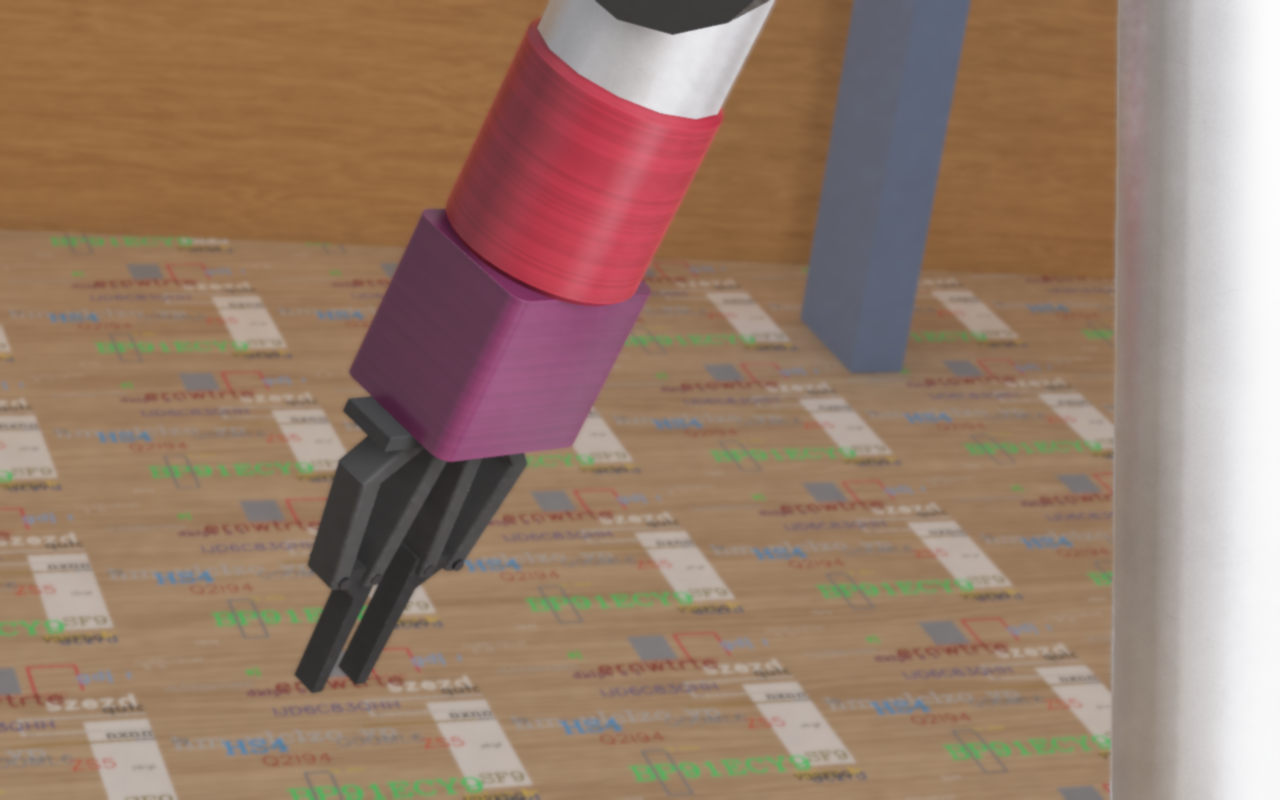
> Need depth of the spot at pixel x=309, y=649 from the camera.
About 104.8 centimetres
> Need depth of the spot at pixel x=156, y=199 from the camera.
About 422.5 centimetres
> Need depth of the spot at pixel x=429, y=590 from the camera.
About 339.6 centimetres
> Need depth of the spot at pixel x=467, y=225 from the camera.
About 96.0 centimetres
